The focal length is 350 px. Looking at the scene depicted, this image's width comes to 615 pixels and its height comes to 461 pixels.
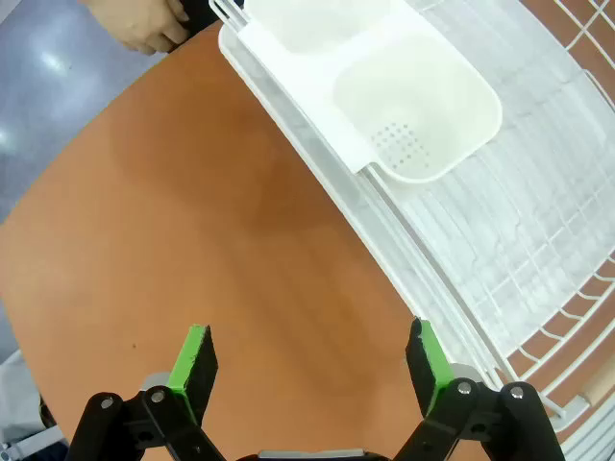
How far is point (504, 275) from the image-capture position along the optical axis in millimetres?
275

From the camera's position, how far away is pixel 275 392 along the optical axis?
292 mm

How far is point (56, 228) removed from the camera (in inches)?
13.39

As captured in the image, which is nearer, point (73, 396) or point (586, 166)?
point (586, 166)

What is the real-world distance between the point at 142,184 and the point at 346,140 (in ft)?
0.82

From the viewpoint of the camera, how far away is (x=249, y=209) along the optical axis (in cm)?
31.3

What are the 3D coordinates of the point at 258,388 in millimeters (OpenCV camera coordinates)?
(-43, 138, 294)

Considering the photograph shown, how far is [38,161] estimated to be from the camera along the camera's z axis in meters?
1.23

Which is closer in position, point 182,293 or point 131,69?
point 182,293

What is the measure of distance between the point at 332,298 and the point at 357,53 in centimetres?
23.3

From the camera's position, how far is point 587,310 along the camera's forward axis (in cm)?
26.0

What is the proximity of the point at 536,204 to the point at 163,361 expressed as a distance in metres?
0.39

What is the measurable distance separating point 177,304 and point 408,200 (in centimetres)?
23.3

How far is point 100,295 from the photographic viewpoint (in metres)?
0.32

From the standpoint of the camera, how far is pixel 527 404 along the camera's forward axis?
8.0 centimetres

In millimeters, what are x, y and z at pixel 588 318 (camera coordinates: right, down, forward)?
(282, 82, 259)

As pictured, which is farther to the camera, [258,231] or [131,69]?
[131,69]

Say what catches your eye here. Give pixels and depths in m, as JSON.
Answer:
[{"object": "rack", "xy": [538, 241], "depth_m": 0.276}, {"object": "perforated cup", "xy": [413, 96], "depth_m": 0.301}]
